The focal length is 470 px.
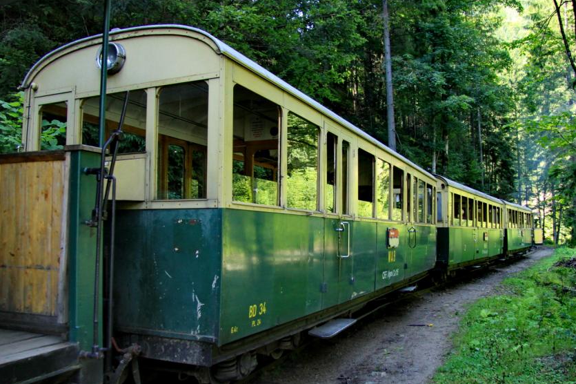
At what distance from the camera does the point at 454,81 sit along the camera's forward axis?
74.4ft

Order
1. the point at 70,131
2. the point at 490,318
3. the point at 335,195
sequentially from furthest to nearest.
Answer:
1. the point at 490,318
2. the point at 335,195
3. the point at 70,131

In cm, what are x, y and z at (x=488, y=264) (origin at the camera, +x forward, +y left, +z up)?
(1939, -826, -301)

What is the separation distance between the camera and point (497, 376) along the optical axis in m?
5.17

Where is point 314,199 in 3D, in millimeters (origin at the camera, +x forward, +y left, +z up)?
(5018, -279, -80)

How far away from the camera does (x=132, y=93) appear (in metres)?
4.02

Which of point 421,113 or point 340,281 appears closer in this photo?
point 340,281

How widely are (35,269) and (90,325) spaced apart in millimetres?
512

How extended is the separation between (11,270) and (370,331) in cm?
606

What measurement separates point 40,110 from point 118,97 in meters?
1.02

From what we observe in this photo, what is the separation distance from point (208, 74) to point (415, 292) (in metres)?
9.76

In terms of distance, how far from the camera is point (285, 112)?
4.38m

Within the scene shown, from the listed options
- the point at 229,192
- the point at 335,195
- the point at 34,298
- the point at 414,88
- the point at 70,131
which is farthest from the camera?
the point at 414,88

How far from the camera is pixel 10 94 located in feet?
24.1

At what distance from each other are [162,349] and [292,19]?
36.5ft

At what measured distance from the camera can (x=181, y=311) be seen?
3.50 metres

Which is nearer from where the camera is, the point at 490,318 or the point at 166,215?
the point at 166,215

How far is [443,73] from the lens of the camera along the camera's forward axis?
2128 cm

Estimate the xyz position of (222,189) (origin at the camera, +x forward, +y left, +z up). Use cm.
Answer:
(346, 49, 2)

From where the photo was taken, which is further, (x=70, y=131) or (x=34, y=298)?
(x=70, y=131)

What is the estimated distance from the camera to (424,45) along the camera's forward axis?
78.8 ft

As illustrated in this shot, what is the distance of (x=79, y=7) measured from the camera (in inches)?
379

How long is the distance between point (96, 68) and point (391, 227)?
5105 mm
